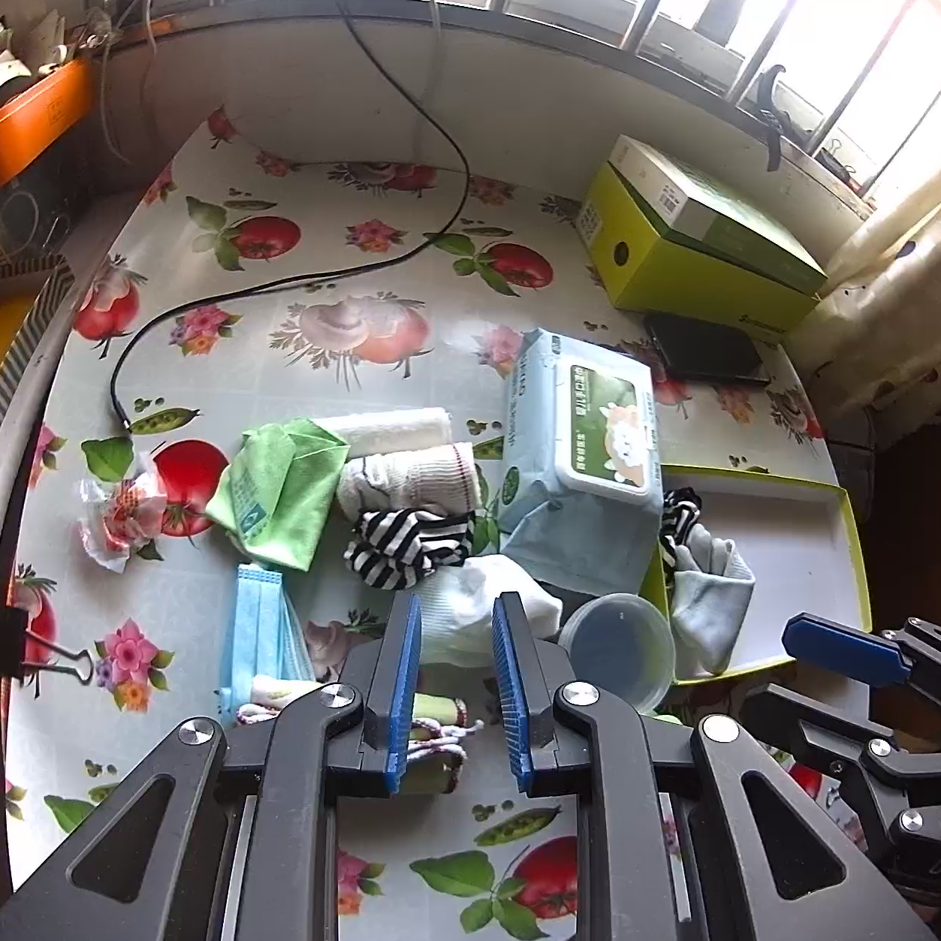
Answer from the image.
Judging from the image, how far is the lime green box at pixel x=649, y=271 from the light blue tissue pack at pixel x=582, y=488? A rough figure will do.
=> 260 mm
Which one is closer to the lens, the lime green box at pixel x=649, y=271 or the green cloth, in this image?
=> the green cloth
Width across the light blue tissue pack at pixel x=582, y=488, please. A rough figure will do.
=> 100 mm
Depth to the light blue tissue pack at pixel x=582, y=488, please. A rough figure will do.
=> 248 mm
